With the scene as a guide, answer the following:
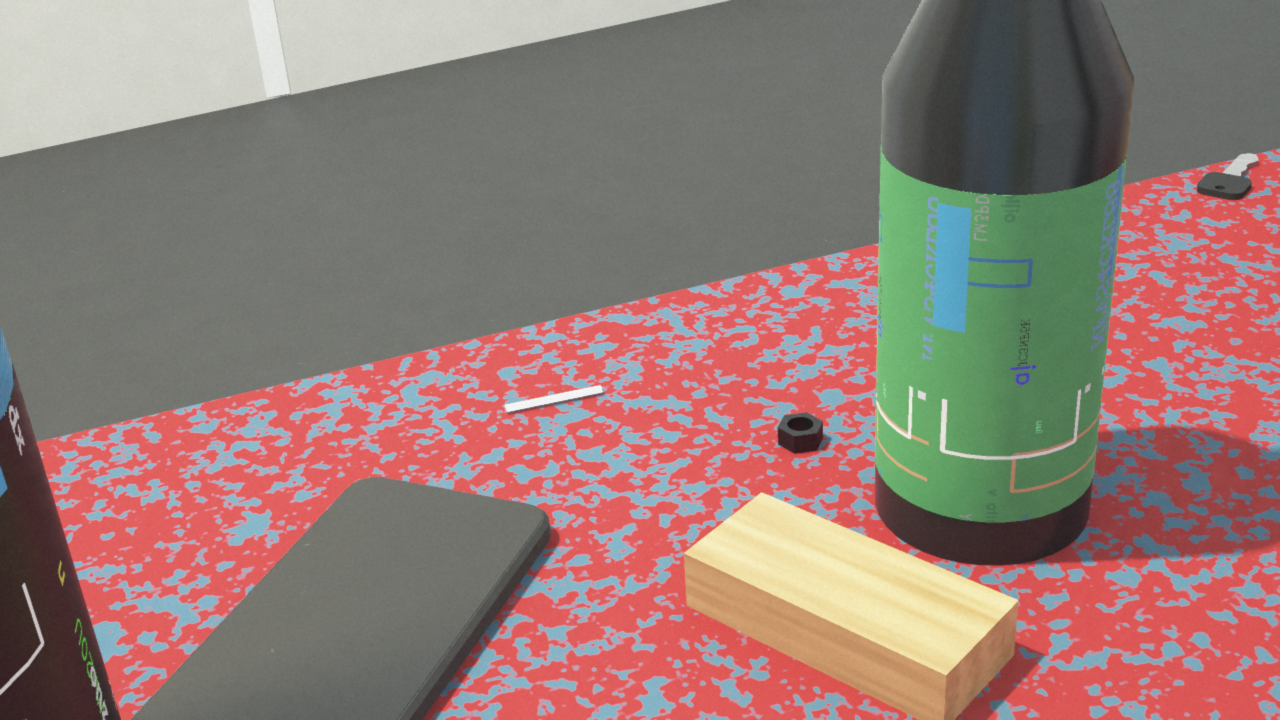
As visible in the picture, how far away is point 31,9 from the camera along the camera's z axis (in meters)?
2.39

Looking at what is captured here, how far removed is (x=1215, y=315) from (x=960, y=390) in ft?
0.61

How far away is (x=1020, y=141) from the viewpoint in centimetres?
37.0

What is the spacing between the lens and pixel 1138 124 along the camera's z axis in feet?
7.53

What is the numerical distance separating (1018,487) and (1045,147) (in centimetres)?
9.9

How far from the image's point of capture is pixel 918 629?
0.39m

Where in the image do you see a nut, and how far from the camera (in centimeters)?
[800,432], 48.6 centimeters

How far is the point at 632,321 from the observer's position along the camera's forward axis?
0.57 meters

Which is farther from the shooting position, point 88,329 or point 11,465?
point 88,329

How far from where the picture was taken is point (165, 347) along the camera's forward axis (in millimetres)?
1878

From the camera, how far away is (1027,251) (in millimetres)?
384

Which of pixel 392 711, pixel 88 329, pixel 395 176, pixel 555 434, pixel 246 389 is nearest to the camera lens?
pixel 392 711

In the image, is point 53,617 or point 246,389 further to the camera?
point 246,389

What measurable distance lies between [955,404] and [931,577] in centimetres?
4.6

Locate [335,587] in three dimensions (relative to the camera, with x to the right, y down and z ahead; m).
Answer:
(-0.084, 0.063, 0.430)

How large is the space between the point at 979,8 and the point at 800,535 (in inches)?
5.76

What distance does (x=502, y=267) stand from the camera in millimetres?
2011

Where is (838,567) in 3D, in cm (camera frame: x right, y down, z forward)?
(5.2, 5.5, 40.8)
